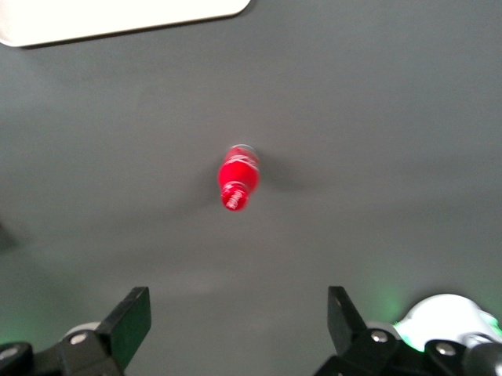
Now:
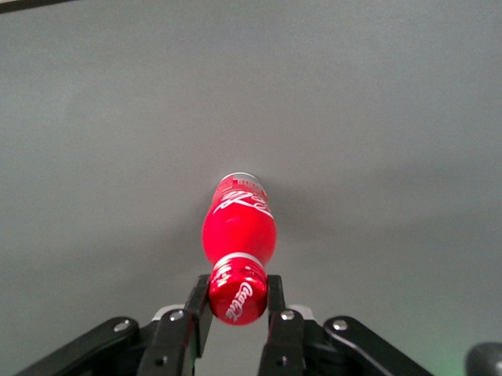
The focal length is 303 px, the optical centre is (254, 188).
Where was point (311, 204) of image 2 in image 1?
[286, 168]
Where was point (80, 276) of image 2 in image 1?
[138, 202]
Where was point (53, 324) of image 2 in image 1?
[120, 232]
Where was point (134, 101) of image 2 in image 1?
[179, 95]
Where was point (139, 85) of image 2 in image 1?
[182, 86]
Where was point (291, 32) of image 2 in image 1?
[279, 58]
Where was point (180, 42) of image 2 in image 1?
[210, 61]
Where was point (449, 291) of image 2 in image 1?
[374, 232]
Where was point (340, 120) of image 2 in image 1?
[307, 115]
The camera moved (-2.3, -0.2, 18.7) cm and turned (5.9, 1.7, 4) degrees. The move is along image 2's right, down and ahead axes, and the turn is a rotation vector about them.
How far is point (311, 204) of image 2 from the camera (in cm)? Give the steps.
Match in image 1: (286, 168)
Lens distortion: small
Corrected for the turn = (286, 168) rotated by (-5.9, -1.7, -4) degrees = (277, 197)
Disparity in x = 277 − 311 = -34 px
Pixels from centre = 277 − 254 = 23 px
Depth = (focal length × move right − pixels from centre × move ahead) ÷ disparity = (303 × (-2.3) − 23 × 18.7) ÷ (-34) = (-696.9 − 430.1) ÷ (-34) = -1127 ÷ (-34) = 33.1 cm
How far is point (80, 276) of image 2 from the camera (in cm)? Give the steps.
Match in image 1: (138, 202)
Lens distortion: small
Corrected for the turn = (138, 202) rotated by (-5.9, -1.7, -4) degrees = (129, 242)
Disparity in x = 129 − 80 = 49 px
Pixels from centre = 129 − 254 = -125 px
Depth = (focal length × move right − pixels from centre × move ahead) ÷ disparity = (303 × (-2.3) − (-125) × 18.7) ÷ 49 = (-696.9 − (-2337.5)) ÷ 49 = 1640.6 ÷ 49 = 33.5 cm
